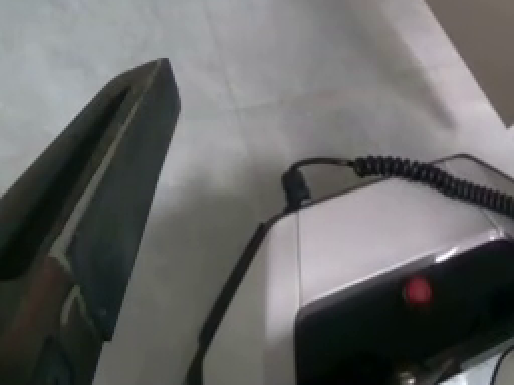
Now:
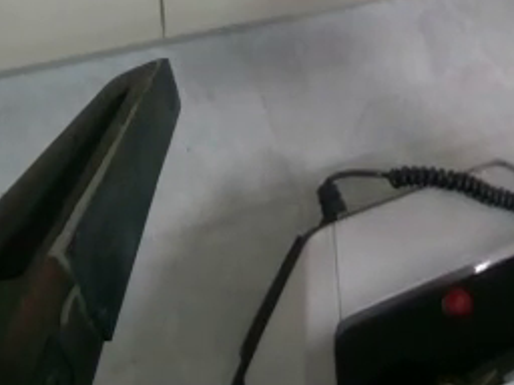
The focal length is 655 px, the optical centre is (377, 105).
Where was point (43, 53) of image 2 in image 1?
out of view
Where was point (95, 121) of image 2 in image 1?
on the gripper
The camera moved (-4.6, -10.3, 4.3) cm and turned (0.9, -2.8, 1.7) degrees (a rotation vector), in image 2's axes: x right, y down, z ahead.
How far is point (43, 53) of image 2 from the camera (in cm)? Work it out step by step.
Match in image 1: out of view, so can't triangulate
Depth ≈ 76.9 cm
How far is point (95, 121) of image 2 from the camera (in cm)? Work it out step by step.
Match in image 1: it moves with the camera, so can't triangulate
Depth ≈ 12.3 cm
